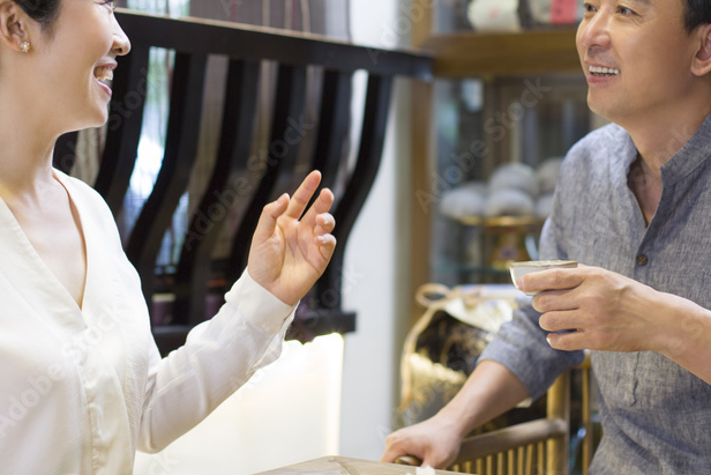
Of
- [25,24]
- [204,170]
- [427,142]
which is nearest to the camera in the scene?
[25,24]

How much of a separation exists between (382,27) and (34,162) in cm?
200

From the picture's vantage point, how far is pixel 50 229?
5.23 ft

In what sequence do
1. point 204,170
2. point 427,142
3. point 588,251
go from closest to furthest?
point 588,251
point 204,170
point 427,142

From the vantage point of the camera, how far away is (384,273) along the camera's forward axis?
3492 millimetres

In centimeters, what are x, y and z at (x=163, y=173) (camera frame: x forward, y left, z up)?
(245, 43, 14)

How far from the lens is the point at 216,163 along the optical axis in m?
2.62

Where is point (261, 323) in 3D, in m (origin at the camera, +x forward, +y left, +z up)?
(1.69, 0.14, -0.13)

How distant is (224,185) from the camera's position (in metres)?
2.62

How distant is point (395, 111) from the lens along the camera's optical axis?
3503 mm

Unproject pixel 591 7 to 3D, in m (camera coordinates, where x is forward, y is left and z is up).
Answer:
(1.99, -0.43, 0.42)

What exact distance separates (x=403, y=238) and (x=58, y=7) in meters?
2.16

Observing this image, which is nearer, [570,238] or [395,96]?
[570,238]

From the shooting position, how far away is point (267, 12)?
2901 millimetres

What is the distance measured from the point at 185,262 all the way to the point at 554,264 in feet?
4.15

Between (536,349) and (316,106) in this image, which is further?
(316,106)

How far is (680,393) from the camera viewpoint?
70.2 inches

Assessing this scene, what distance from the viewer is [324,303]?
2.97m

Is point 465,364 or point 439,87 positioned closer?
point 465,364

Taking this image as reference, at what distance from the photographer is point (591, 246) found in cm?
200

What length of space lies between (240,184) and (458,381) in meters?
0.80

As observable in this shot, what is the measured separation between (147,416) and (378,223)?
1810 millimetres

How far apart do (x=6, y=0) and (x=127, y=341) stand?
0.51m
